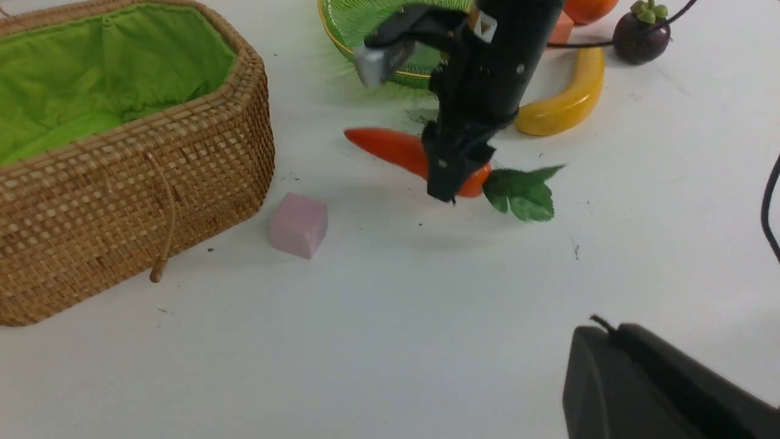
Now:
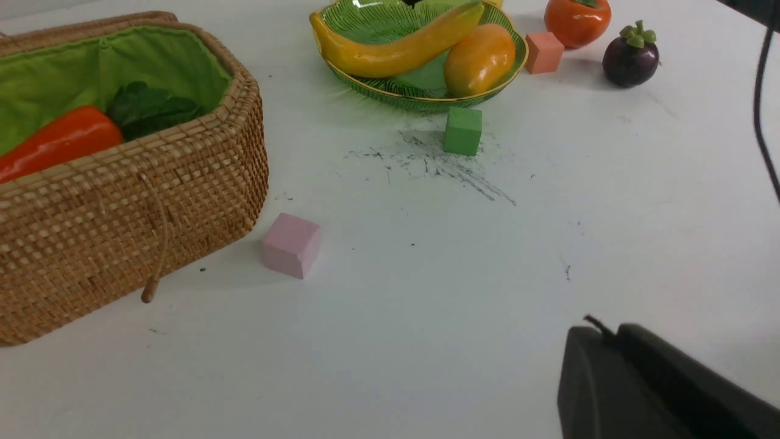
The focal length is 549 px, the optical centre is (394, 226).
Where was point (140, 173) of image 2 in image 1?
[146, 152]
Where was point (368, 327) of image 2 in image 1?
[377, 306]
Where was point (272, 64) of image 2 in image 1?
[277, 42]
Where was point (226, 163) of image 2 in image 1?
[233, 142]
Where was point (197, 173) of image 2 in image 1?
[203, 152]
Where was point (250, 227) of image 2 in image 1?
[257, 207]
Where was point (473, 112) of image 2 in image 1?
hidden
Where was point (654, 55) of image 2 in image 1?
[666, 30]
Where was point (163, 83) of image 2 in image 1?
[168, 62]
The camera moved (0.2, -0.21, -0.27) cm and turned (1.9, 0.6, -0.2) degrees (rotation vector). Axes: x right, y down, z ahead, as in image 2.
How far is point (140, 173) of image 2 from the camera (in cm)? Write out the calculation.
Same point in image 1: (146, 152)
Lens distortion: small
Corrected for the turn = (146, 152) rotated by (-1.9, -0.6, 0.2) degrees = (140, 169)
Shift in y = 169 - 173 = -4 px, too small to triangulate
Depth ~ 36.3 cm
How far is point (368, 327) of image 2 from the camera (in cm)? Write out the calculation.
Same point in image 1: (377, 306)
Lens distortion: small
Corrected for the turn = (377, 306) rotated by (-1.9, -0.6, 0.2) degrees = (371, 325)
Shift in x = 371 - 368 = 3 px, too small to triangulate
Depth ~ 43.2 cm
